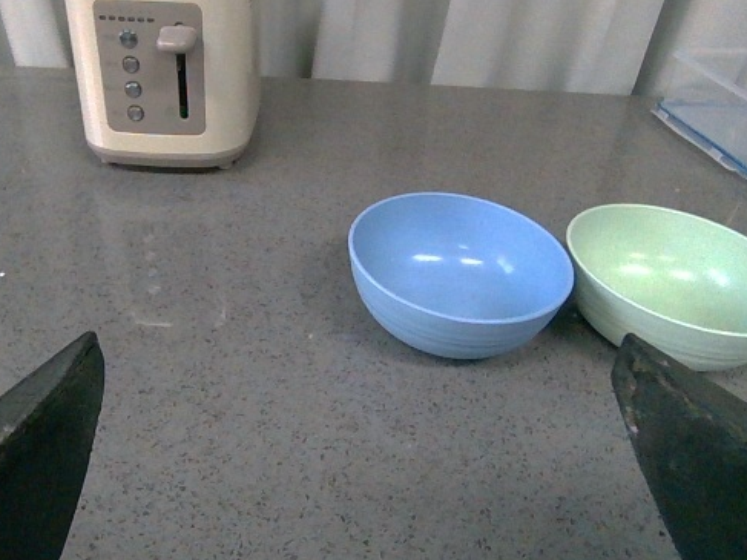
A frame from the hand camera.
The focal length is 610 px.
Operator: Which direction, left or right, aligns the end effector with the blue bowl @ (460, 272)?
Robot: right
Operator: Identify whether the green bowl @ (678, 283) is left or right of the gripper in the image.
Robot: right
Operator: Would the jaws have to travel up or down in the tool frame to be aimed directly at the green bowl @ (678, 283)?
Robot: down
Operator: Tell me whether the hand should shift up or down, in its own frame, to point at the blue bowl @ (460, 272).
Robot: down
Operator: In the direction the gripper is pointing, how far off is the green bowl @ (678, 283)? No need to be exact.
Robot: about 10 inches
